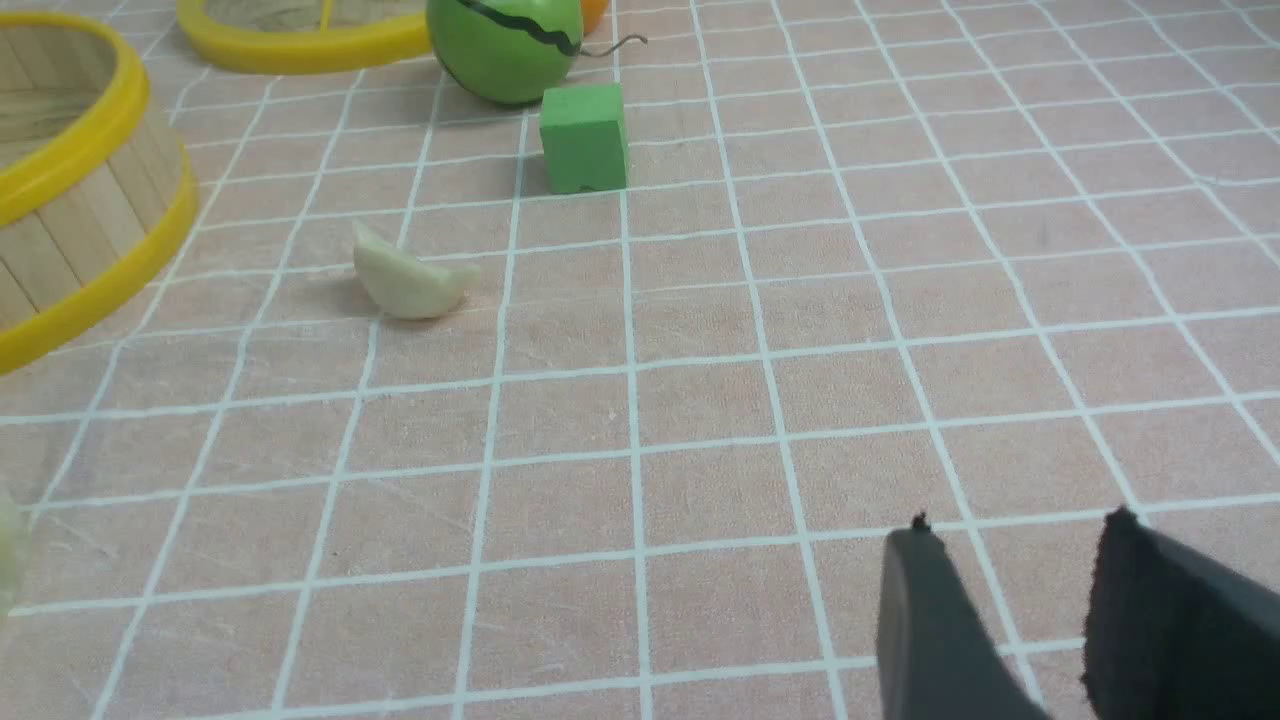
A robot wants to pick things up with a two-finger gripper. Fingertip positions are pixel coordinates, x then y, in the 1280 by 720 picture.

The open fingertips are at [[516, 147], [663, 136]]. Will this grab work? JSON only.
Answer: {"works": true}

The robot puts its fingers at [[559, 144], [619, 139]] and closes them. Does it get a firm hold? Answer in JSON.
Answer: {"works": false, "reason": "too_narrow"}

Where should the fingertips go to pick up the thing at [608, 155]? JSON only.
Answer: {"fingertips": [[528, 161], [649, 152]]}

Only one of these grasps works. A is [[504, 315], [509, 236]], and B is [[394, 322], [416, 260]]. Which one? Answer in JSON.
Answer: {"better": "B", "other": "misses"}

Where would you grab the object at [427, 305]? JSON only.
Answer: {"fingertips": [[390, 347], [421, 237]]}

